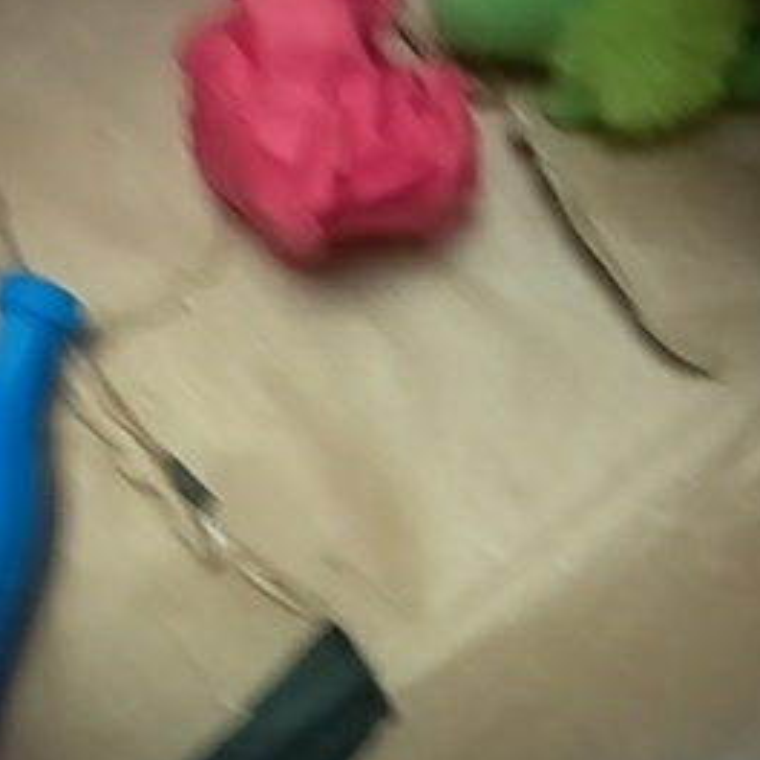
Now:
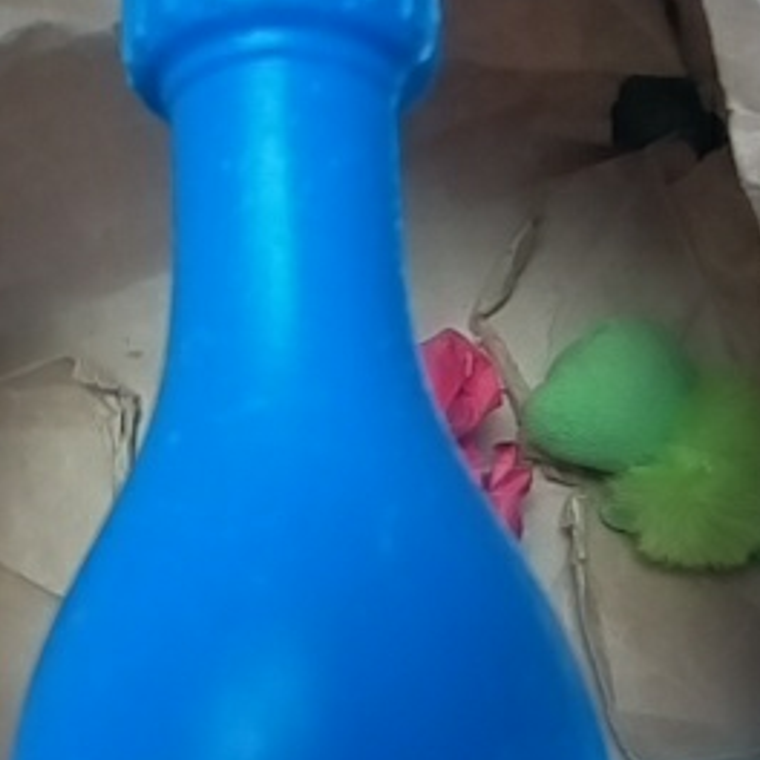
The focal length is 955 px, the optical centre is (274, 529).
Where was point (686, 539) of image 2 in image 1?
[656, 81]
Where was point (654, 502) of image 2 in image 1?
[609, 48]
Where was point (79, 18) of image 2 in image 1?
out of view
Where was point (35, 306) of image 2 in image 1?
out of view
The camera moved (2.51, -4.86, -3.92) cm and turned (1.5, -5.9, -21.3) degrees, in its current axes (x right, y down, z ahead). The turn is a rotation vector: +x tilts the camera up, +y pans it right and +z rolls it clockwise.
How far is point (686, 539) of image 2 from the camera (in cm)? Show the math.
Match in image 1: (656, 81)
Lens distortion: too large to triangulate
Depth ≈ 21.1 cm
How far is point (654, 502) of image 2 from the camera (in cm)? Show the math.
Match in image 1: (609, 48)
Lens distortion: too large to triangulate
Depth ≈ 21.0 cm
